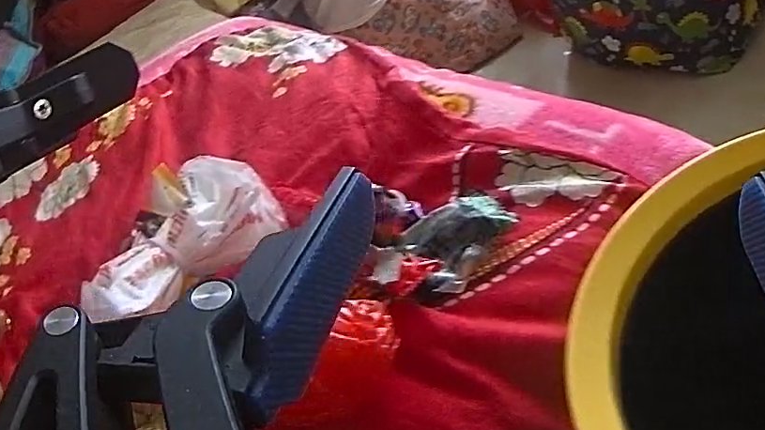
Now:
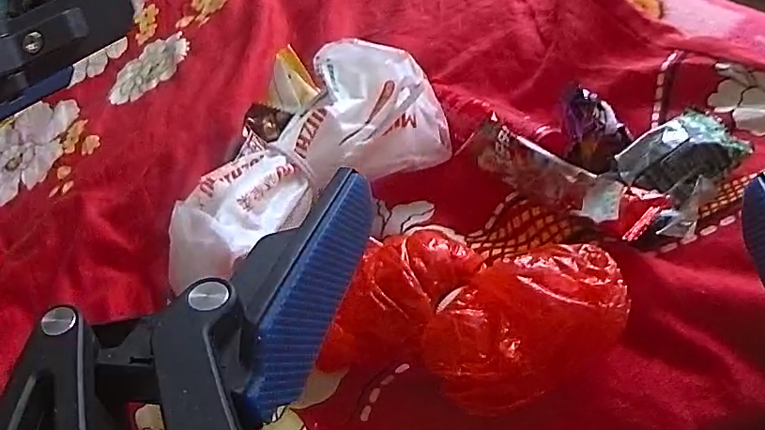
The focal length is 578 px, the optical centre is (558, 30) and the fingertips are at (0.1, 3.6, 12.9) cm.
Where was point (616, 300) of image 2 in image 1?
[381, 338]
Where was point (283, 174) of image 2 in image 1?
[158, 260]
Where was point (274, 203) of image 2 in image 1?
[153, 281]
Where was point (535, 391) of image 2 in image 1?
[334, 408]
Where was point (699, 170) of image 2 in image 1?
[473, 239]
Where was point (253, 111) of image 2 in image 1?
[140, 216]
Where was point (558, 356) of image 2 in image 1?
[342, 379]
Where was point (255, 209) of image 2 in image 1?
[139, 285]
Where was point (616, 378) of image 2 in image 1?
[402, 403]
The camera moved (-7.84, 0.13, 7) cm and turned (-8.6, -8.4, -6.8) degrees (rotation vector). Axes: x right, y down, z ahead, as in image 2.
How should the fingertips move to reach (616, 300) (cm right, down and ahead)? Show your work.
In image 1: (381, 338)
Lens distortion: too large to triangulate
Depth by eye ≈ 18.2 cm
Right of the camera ≈ 2.0 cm
Down from the camera ≈ 9.3 cm
Offset = (right, down, depth) - fingertips = (2.0, 9.3, 18.2) - (0.1, 3.6, 12.9) = (1.9, 5.7, 5.3) cm
Between the fingers? no
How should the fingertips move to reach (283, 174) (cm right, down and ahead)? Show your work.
In image 1: (158, 260)
Lens distortion: too large to triangulate
Depth by eye ≈ 22.4 cm
Right of the camera ≈ -11.9 cm
Down from the camera ≈ 6.2 cm
Offset = (right, down, depth) - fingertips = (-11.9, 6.2, 22.4) - (0.1, 3.6, 12.9) = (-12.0, 2.6, 9.5) cm
Between the fingers? no
